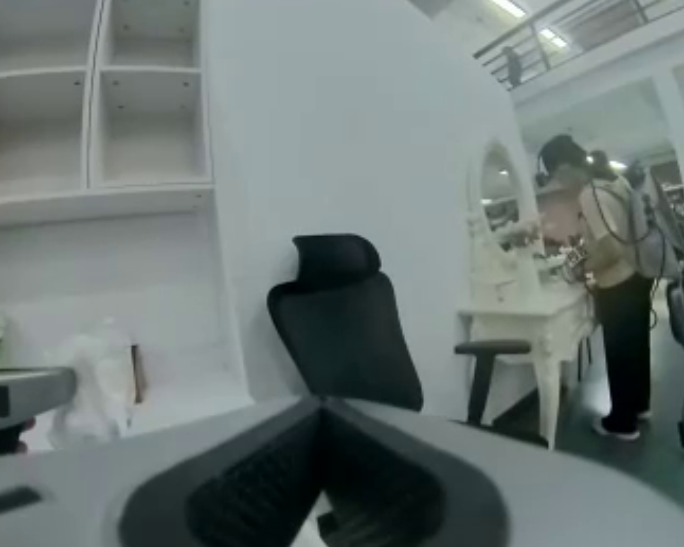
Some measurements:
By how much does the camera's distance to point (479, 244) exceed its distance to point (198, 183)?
800 mm
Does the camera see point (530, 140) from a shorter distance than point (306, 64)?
no
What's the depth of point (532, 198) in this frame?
1809 mm
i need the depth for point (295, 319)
884 mm
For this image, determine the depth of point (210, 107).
689 mm
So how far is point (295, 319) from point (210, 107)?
599 mm
